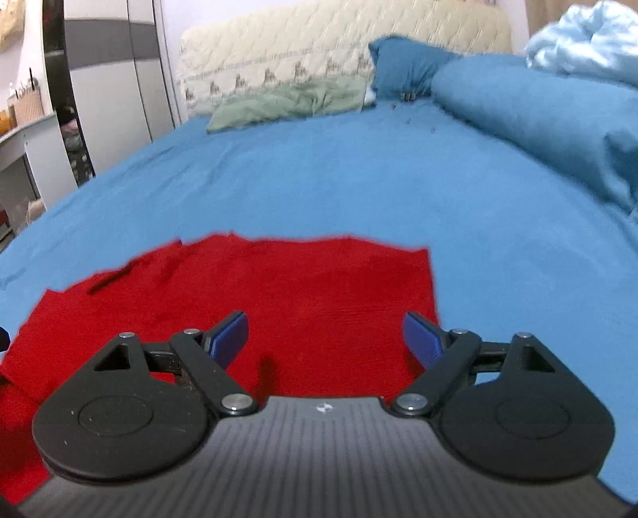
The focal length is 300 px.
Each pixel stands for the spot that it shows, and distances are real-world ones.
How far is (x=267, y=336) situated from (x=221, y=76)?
1459mm

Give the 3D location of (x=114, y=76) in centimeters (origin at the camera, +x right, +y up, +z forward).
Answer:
(-105.6, 89.6, 101.8)

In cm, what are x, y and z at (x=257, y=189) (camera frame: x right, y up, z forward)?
(-10.0, 9.8, 43.8)

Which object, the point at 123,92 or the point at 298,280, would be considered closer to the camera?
the point at 298,280

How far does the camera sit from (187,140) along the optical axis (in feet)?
3.132

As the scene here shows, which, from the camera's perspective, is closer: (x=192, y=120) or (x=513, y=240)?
(x=513, y=240)

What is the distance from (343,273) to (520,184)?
30.1 cm

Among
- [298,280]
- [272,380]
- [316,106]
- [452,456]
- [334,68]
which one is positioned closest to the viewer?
[452,456]

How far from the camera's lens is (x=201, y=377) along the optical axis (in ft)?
0.225

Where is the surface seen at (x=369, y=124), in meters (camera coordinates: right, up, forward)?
(0.127, 0.357, 0.761)

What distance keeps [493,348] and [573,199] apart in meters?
0.356

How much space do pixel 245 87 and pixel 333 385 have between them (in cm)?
144.4

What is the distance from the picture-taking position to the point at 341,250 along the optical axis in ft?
0.876

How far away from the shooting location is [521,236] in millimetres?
253

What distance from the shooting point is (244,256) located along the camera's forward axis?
0.280 meters

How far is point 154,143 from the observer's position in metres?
1.021

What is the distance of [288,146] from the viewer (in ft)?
2.149

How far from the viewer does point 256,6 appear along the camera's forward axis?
1.123 m

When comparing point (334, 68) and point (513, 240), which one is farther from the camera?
point (334, 68)

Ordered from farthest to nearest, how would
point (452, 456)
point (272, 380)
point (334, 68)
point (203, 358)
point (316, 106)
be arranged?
point (334, 68) > point (316, 106) > point (272, 380) > point (203, 358) > point (452, 456)

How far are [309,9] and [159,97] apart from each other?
0.993m

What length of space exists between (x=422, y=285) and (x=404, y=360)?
73 millimetres

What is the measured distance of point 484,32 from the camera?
3.400 ft
